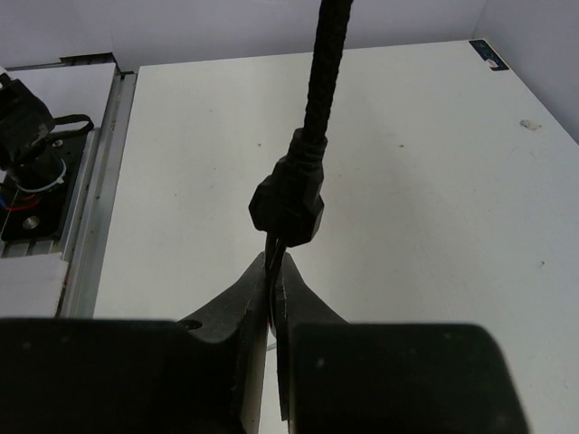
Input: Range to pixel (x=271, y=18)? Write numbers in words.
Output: Sixty-seven centimetres
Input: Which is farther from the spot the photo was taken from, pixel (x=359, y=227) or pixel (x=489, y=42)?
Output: Pixel (x=489, y=42)
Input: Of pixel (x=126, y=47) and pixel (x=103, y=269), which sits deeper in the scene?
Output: Pixel (x=126, y=47)
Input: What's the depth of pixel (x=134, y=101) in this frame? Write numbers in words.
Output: Sixty-one centimetres
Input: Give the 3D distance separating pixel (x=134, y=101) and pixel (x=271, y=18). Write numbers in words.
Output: Thirty centimetres
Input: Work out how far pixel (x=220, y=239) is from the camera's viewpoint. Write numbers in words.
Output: Forty-five centimetres
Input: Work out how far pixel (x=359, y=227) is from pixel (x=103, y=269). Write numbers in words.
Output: Thirty-two centimetres
